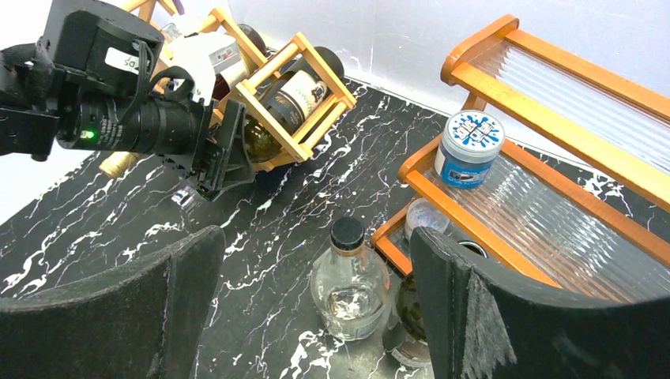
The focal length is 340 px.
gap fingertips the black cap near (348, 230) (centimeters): 13
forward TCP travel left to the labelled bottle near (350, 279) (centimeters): 7
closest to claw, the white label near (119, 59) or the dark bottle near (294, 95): white label
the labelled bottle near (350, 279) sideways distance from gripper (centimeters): 2 right
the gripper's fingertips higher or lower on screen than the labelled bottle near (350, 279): higher
